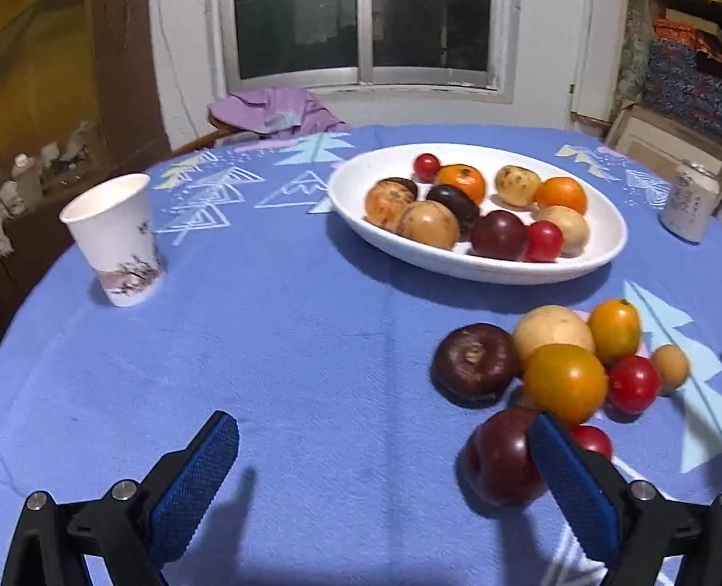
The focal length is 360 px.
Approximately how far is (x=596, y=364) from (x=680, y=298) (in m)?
0.194

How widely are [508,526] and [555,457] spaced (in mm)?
56

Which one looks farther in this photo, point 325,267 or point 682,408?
point 325,267

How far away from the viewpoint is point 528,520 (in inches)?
4.48

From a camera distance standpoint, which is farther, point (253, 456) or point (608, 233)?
point (608, 233)

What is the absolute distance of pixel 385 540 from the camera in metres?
0.114

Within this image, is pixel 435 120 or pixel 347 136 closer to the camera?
pixel 347 136

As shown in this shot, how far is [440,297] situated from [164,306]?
192mm

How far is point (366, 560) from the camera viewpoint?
108 millimetres

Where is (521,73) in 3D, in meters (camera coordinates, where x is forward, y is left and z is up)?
(1.149, -0.625, 0.903)

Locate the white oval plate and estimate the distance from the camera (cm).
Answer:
(477, 268), 19.5 cm

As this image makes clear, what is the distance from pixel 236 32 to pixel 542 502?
161.3cm

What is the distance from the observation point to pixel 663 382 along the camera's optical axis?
14.3cm

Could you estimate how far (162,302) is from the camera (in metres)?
0.235

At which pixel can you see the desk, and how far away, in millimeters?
(284, 352), 194 millimeters

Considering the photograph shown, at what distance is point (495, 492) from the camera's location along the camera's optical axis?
4.19 inches

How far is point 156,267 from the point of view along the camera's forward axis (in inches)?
9.62

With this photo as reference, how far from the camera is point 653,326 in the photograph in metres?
0.192

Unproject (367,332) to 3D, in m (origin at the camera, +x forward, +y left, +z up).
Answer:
(0.203, -0.003, -0.022)
